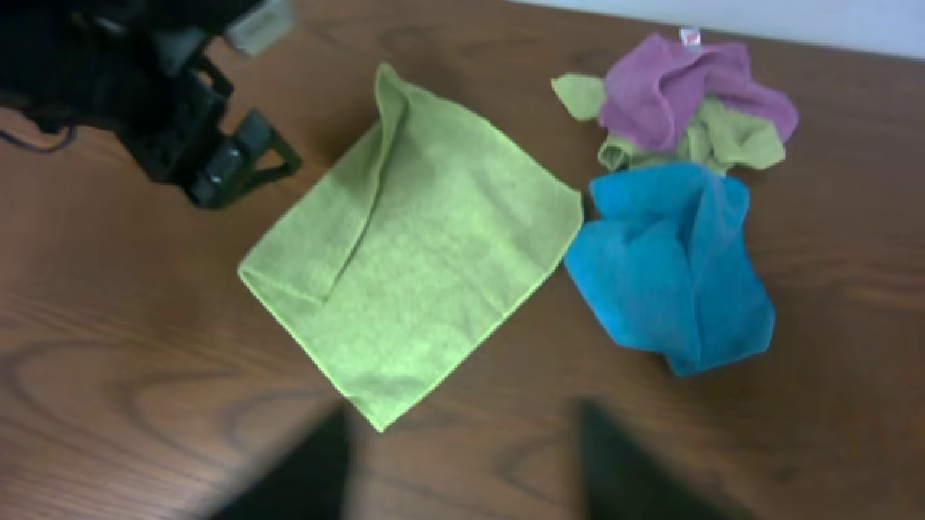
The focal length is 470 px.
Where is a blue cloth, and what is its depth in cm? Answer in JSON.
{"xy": [656, 259], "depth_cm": 40.0}
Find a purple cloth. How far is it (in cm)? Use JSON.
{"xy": [659, 81], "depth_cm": 43.0}
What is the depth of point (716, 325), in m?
0.419
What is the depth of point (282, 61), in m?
0.570
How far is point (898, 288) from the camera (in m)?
0.449
